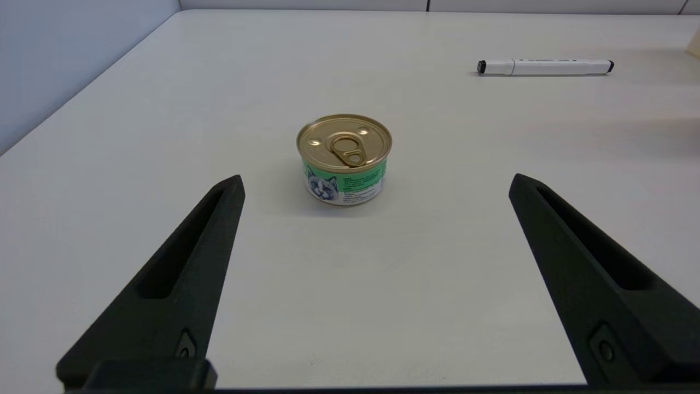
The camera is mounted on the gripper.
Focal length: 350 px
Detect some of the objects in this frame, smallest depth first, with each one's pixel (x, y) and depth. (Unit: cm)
1. cat food can: [344, 156]; 23.5 cm
2. white marker pen: [512, 66]; 39.1 cm

